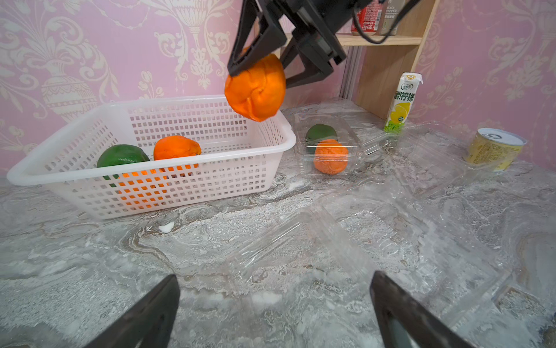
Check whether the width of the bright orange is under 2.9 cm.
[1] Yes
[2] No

2

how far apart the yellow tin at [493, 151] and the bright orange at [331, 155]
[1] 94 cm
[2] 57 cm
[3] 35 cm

3

